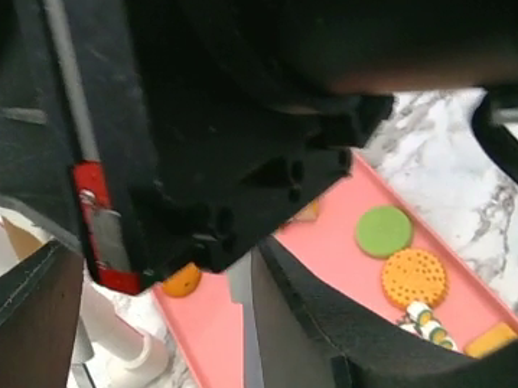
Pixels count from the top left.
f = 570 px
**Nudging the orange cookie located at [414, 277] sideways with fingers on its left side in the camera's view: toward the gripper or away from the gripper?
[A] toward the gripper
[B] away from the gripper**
B

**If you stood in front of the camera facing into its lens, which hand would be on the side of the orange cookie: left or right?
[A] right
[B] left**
B

